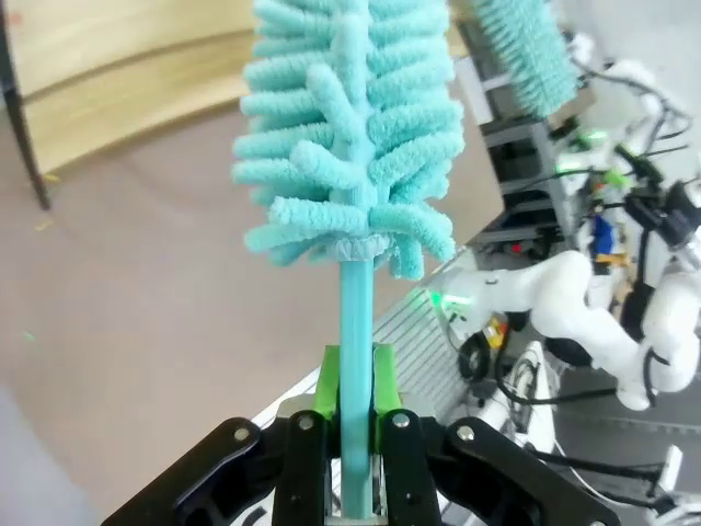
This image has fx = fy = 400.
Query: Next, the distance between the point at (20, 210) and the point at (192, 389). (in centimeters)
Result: around 36.0cm
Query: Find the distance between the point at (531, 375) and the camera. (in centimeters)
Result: around 126.5cm
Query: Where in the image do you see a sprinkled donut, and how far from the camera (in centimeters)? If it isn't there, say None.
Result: None
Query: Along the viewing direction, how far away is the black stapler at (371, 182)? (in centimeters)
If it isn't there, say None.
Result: None
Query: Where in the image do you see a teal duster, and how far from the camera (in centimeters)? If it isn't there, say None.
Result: (348, 153), 9.9cm
